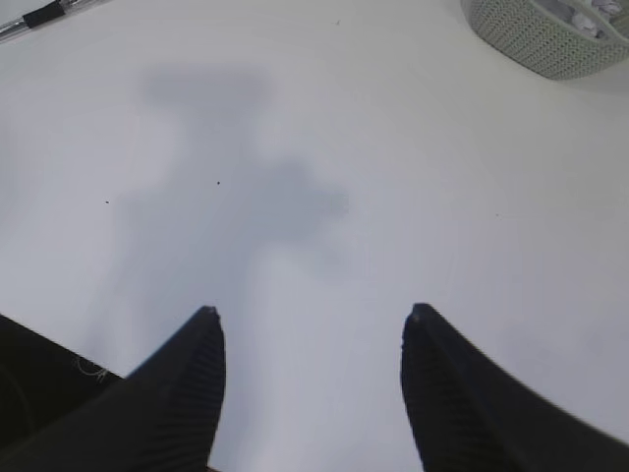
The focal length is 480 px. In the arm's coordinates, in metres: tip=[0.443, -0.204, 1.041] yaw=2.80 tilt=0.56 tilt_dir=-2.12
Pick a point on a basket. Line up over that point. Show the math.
Basket: pixel (521, 29)
Where the gripper would land: (262, 289)
Error right in the image ≈ 0.212 m
Error up in the image ≈ 0.213 m
Image right, in the arm's axes = (cos(yaw), sin(yaw)) = (cos(2.80), sin(2.80)) = (-0.942, 0.335)
Image up, in the arm's axes = (-sin(yaw), cos(yaw)) = (-0.335, -0.942)
Move = error right · image right + error up · image up = 0.212 · (-0.942, 0.335) + 0.213 · (-0.335, -0.942) = (-0.271, -0.130) m
Target = tip + move = (0.443, -0.204) + (-0.271, -0.130) = (0.172, -0.334) m
Distance to move = √((-0.271)² + (-0.130)²) = 0.301 m
Already lined up (within 0.02 m)? 0.301 ≥ 0.02, so no
